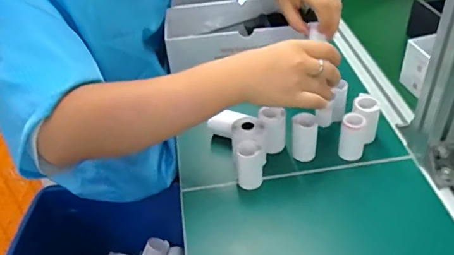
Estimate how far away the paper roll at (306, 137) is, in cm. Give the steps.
Edge pixels: (305, 112), (304, 162)
Real size ~ 6.3 cm
Size in pixels = sqrt((305 - 304)**2 + (162 - 112)**2) = 50 px
Focal length ~ 440 px
Distance = focal length * real size / size in pixels = 440 * 6.3 / 50 = 55.4 cm
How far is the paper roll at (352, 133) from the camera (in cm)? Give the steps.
Edge pixels: (355, 112), (349, 161)
Real size ~ 6.2 cm
Size in pixels = sqrt((355 - 349)**2 + (161 - 112)**2) = 49 px
Distance = focal length * real size / size in pixels = 440 * 6.2 / 49 = 55.7 cm
